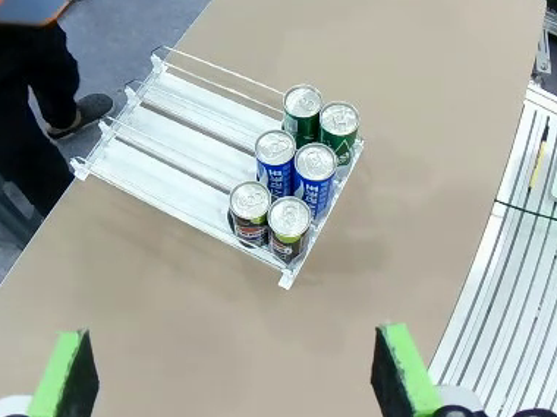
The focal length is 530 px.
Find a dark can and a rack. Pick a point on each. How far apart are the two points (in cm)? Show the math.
Dark can: at (289, 214), depth ≈ 62.3 cm
Rack: at (176, 148), depth ≈ 81.7 cm
Difference across the image ≈ 17.9 cm
Depth difference = 81.7 - 62.3 = 19.4 cm
Straight-line distance = √(difference across the image² + depth difference²) = √(17.9² + 19.4²) = 26.4 cm
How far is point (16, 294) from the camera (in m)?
0.732
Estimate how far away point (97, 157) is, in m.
0.821
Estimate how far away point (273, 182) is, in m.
0.674
